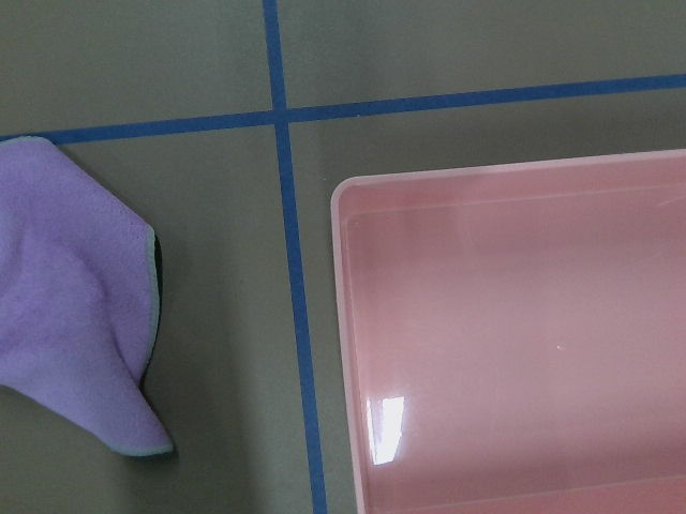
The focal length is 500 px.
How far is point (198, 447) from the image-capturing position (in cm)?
36.1

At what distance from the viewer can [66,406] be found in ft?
1.088

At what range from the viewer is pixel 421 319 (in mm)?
365

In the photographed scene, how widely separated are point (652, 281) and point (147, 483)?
1.319ft

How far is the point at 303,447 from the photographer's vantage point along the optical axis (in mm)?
363

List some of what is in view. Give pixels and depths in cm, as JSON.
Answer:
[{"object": "pink tray", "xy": [515, 333], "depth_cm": 36.7}, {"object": "crumpled purple cloth", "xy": [75, 311], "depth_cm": 33.5}]

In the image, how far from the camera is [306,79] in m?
0.367

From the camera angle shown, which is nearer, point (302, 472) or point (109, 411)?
point (109, 411)

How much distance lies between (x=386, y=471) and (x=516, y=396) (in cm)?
11.0

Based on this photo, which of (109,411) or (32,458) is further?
(32,458)

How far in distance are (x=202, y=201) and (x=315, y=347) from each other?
13.6 cm

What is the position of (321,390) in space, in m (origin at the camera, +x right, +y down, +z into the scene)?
(-0.017, 0.099, 0.365)

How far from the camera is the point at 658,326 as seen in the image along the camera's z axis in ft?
1.219

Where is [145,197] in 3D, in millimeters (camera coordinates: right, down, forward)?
(-145, -42, 362)

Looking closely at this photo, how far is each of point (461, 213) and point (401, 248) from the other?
0.170ft

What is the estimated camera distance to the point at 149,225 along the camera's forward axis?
0.354 meters

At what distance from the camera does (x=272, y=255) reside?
364 mm
